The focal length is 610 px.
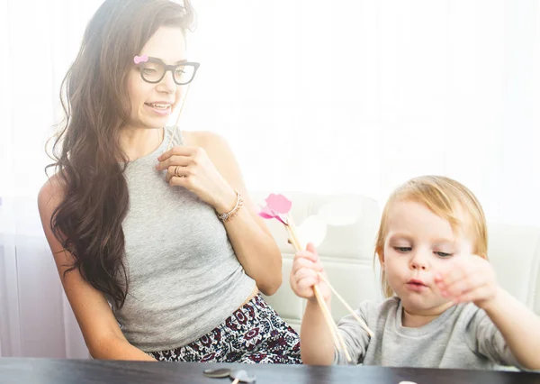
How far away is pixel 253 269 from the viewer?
1.48 metres

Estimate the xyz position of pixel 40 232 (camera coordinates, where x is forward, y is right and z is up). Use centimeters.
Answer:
(203, -76, -13)

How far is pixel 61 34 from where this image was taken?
2.00m

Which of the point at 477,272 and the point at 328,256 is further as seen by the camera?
the point at 328,256

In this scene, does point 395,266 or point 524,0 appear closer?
point 395,266

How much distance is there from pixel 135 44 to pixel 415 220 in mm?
691

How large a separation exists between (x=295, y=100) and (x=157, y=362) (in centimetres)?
113

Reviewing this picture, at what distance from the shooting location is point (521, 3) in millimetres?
1696

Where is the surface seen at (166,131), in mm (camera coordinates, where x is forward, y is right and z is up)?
(1537, -262, 153)

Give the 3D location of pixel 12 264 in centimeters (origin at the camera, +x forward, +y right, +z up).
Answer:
(203, -86, -24)

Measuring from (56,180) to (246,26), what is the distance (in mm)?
823

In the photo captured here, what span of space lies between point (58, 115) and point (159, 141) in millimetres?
693

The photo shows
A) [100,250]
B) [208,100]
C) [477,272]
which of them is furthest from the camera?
[208,100]

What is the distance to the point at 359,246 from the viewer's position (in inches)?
64.0

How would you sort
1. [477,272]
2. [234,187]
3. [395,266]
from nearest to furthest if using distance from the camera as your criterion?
[477,272] < [395,266] < [234,187]

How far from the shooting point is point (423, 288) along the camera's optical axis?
105cm

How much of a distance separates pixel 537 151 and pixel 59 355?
1.67 metres

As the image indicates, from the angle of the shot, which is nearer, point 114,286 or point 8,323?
point 114,286

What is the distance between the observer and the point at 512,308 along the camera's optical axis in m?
0.93

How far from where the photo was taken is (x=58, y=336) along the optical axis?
2.11 metres

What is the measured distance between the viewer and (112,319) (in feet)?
4.37

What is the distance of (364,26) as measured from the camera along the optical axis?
180 cm

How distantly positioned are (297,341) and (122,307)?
0.41 metres
